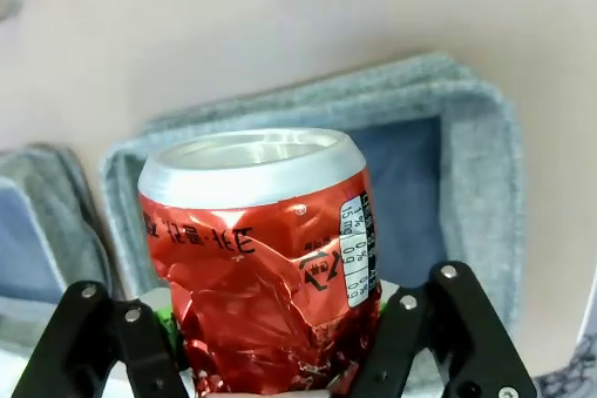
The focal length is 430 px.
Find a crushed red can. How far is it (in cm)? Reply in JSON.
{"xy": [259, 222], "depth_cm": 8.4}
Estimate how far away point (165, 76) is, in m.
0.341
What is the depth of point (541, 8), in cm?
25.2
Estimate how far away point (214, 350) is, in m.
0.093
